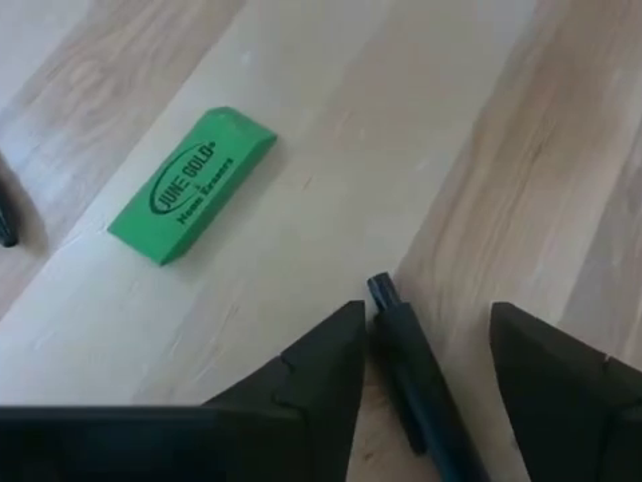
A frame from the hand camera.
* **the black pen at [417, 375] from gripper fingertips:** 3 cm.
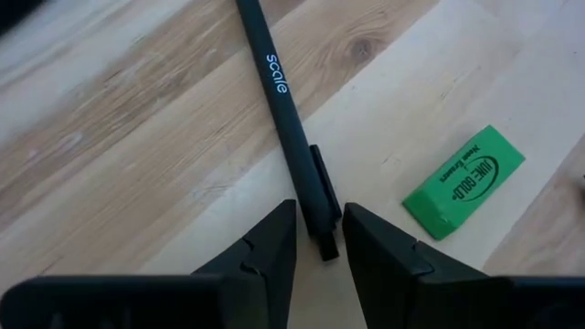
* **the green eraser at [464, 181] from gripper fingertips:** 6 cm.
